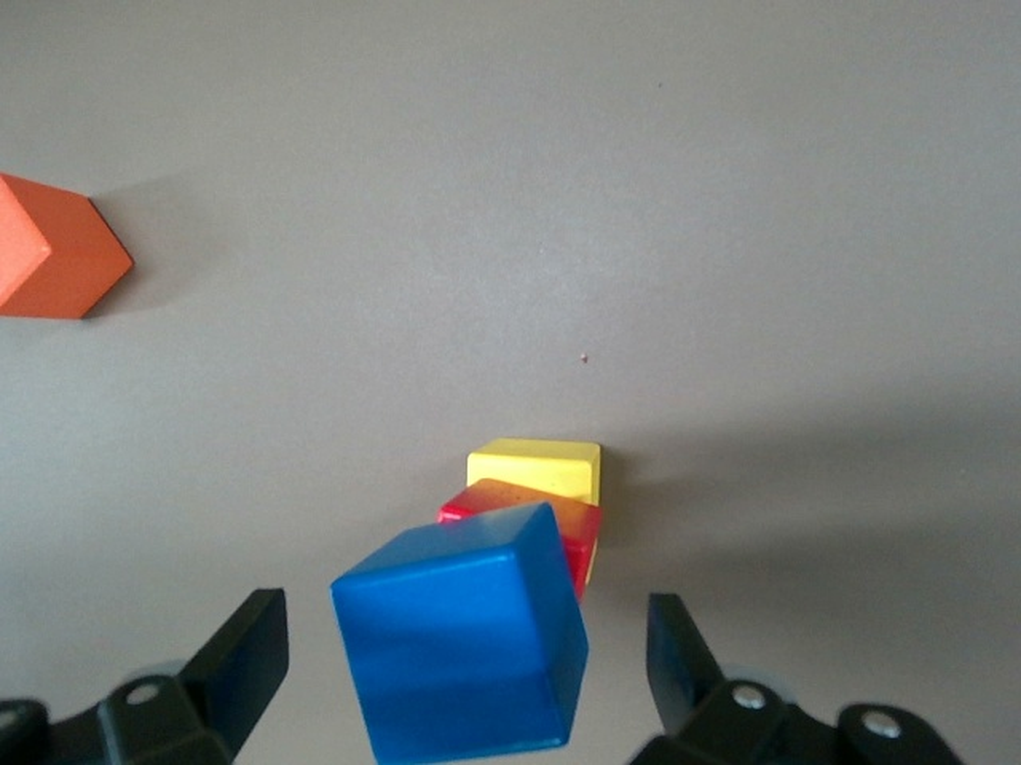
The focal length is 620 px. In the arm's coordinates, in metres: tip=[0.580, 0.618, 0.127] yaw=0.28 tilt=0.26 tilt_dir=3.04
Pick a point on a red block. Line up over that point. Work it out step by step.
Red block: at (579, 539)
Spot straight below the gripper: (473, 609)
Offset right in the picture ≈ 0.023 m
Offset up in the picture ≈ 0.008 m
Picture right, in the arm's axes = (cos(yaw), sin(yaw)) = (cos(0.28), sin(0.28)) = (0.961, 0.276)
Picture up, in the arm's axes = (-sin(yaw), cos(yaw)) = (-0.276, 0.961)
Move = offset right × picture right + offset up × picture up = 0.023 × (0.961, 0.276) + 0.008 × (-0.276, 0.961) = (0.020, 0.014) m
Target = tip + move = (0.580, 0.618) + (0.020, 0.014) = (0.600, 0.632) m
Length of the move = √(0.020² + 0.014²) = 0.024 m
Lined up before the move (within 0.02 m)? 0.024 ≥ 0.02, so no
